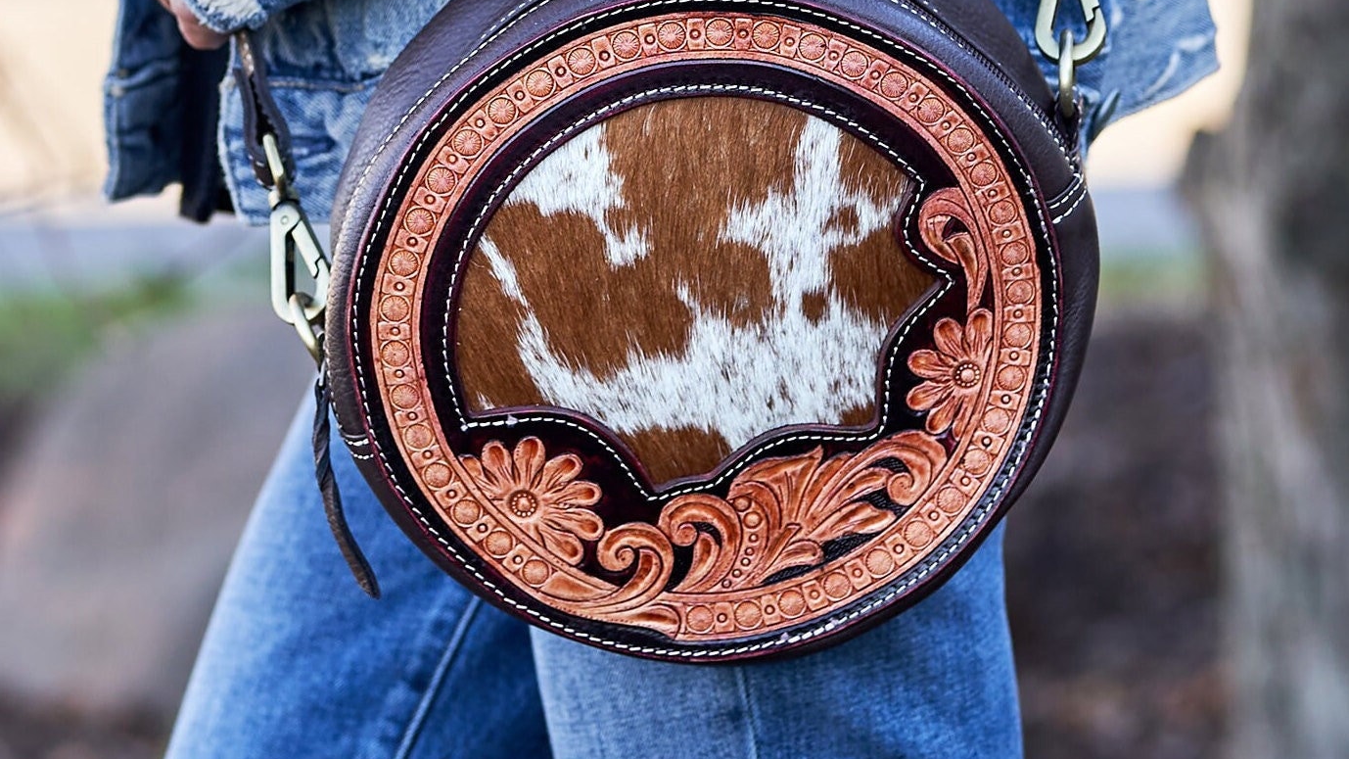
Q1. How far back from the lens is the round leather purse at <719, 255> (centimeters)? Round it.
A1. It's about 88 cm away.

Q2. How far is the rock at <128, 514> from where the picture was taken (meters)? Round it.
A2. Estimated at 2.76 m.

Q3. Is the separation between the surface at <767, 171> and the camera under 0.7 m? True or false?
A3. False.

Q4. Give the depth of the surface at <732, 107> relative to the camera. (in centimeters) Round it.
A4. It's 88 cm away.

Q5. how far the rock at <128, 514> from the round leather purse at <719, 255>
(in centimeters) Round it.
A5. It comes to 199 cm.

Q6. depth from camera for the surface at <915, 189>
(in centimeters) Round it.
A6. Maybe 88 cm.

